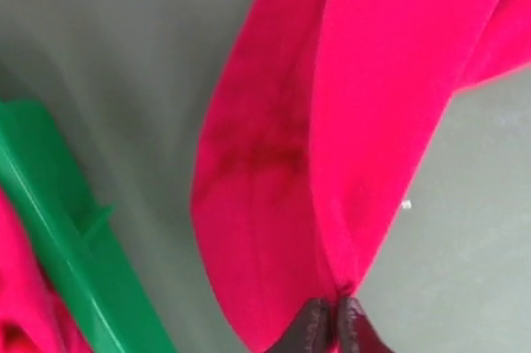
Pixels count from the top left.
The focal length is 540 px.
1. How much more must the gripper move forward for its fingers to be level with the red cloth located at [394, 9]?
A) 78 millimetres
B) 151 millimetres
A
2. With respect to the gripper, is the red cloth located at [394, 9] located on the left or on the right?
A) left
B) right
B
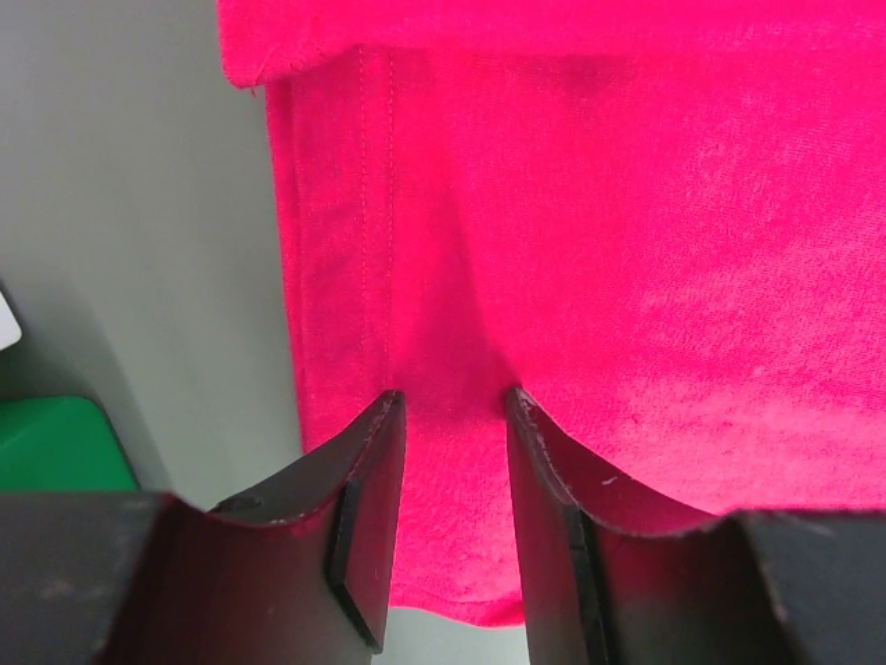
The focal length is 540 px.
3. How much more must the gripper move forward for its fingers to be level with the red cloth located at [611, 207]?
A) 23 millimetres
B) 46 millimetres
A
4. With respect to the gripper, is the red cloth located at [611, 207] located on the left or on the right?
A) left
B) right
B
